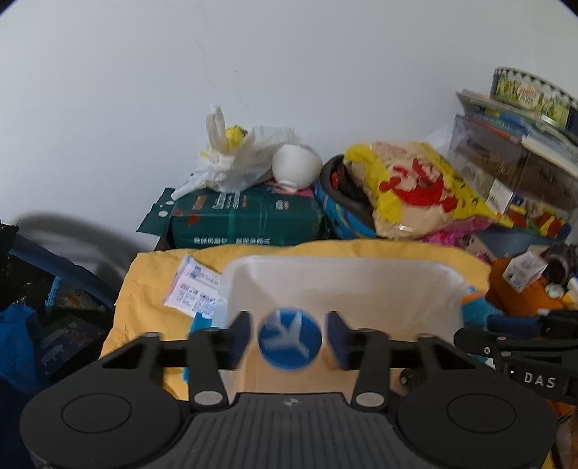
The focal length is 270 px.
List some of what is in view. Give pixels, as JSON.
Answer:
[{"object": "clear plastic bin", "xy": [416, 273]}]

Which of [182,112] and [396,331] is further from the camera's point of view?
[182,112]

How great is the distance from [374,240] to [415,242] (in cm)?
7.3

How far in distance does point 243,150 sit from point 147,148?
28.3 centimetres

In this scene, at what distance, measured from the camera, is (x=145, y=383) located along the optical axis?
0.191ft

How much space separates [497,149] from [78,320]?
3.349ft

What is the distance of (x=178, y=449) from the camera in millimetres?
38

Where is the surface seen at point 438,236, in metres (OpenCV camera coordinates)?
(0.286, -0.001, 0.469)

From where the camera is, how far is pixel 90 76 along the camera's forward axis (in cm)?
42.0

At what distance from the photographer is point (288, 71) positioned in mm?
493

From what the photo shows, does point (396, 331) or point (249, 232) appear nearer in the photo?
point (396, 331)

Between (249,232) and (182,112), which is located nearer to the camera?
(249,232)

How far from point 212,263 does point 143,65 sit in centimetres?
45.6

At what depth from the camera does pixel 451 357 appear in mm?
73

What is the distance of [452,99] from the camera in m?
0.526

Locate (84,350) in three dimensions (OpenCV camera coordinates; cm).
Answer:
(-43.1, 23.3, 41.3)

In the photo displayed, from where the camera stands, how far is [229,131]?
423 millimetres

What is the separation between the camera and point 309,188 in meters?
0.551
